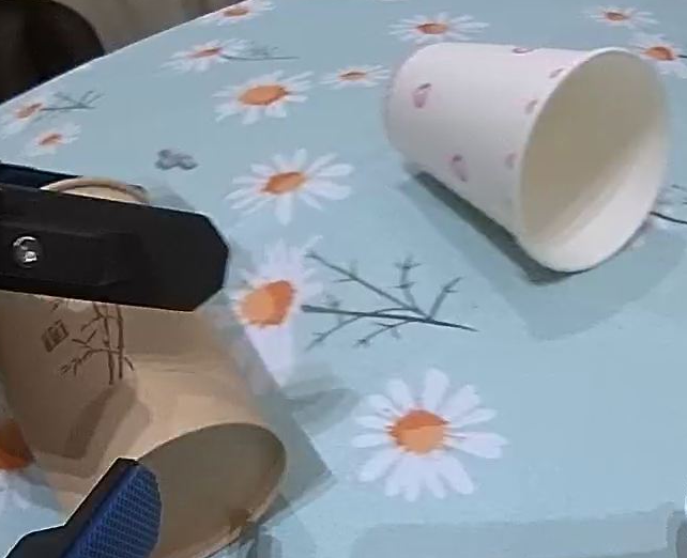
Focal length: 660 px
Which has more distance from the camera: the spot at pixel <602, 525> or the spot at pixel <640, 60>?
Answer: The spot at pixel <640, 60>
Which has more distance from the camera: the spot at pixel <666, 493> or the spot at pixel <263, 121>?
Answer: The spot at pixel <263, 121>
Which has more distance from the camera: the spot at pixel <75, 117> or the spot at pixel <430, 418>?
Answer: The spot at pixel <75, 117>
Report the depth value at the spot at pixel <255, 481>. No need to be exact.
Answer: Approximately 15 centimeters
